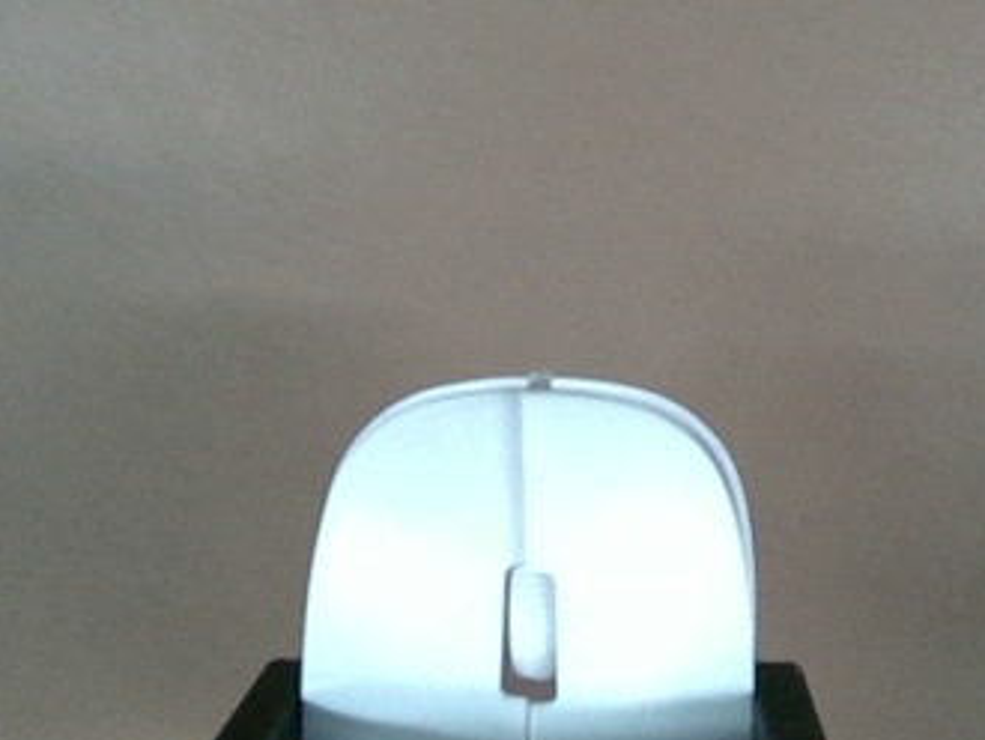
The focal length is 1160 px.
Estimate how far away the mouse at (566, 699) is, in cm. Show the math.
Real size ~ 5.5 cm
Endpoints: (302, 699), (750, 699)
Size in pixels = 750 - 302 = 448 px
Distance = focal length * real size / size in pixels = 1160 * 5.5 / 448 = 14.2 cm
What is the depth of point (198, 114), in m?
0.29
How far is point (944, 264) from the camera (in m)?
0.29
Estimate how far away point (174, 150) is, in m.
0.29
